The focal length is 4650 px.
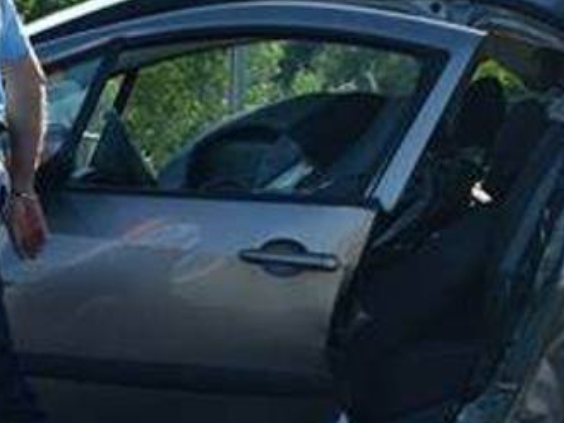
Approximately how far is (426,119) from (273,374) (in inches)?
31.4

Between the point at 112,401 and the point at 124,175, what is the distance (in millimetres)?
603

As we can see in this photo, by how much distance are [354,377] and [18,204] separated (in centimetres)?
112

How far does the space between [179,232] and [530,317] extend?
36.2 inches

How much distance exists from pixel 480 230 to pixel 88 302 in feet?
3.68

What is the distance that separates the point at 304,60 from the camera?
12331 millimetres

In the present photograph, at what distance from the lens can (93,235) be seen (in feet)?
38.2

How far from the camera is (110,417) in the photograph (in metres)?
11.6

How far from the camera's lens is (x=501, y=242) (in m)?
12.0

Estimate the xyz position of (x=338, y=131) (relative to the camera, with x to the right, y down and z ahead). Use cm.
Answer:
(15, -21, 1206)

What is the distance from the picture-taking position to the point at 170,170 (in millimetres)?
11924

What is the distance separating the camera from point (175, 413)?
11.6m

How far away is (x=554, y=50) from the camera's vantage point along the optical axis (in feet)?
39.6

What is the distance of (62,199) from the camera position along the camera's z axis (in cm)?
1175

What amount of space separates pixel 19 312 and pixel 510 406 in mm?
1255

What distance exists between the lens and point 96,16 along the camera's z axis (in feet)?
39.6

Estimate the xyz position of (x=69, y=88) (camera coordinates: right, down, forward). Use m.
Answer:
(-0.55, -0.32, 12.03)

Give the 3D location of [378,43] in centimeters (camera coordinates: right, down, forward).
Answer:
(25, -43, 1190)
